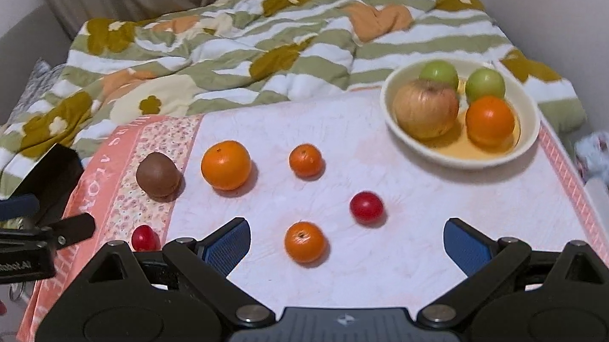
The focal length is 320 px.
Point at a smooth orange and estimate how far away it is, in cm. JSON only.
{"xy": [303, 242], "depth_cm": 26.2}
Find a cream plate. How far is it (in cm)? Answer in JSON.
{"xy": [525, 108], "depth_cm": 35.5}
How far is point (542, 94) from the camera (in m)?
0.535
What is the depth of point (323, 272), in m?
0.268
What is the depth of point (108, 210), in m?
0.327
